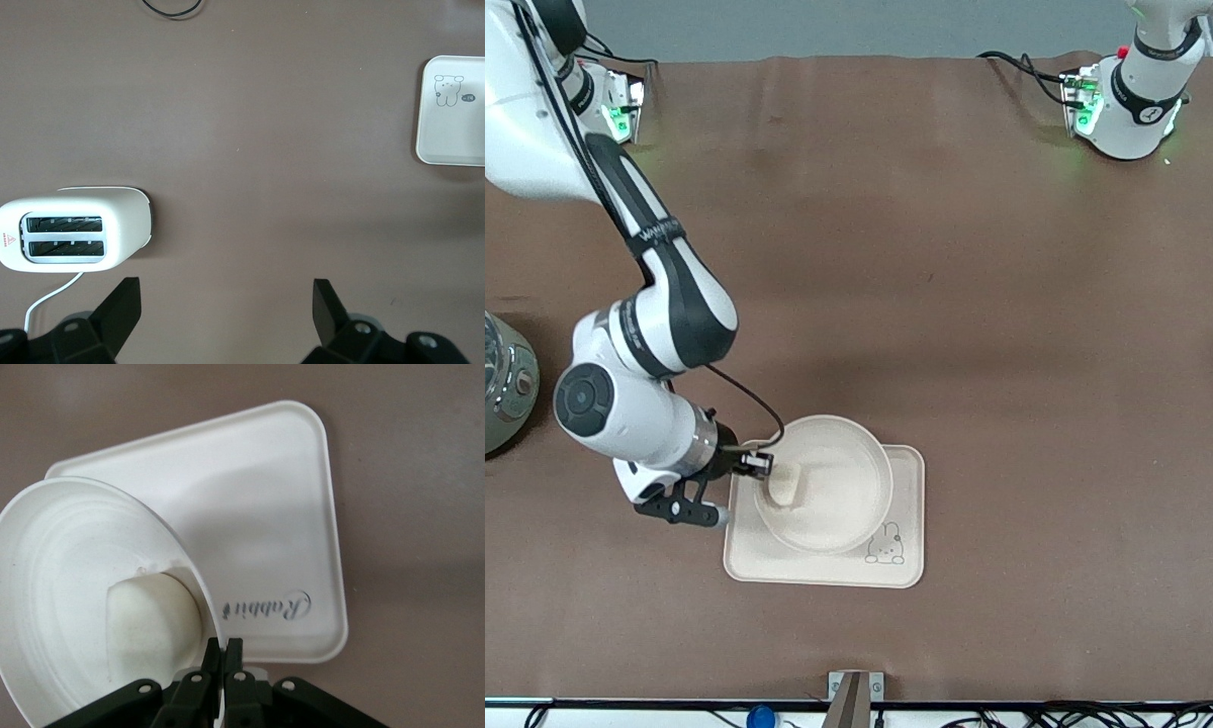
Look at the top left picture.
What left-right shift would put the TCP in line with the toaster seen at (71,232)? 28.4 centimetres left
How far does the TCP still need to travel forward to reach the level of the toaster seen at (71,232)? 32.7 centimetres
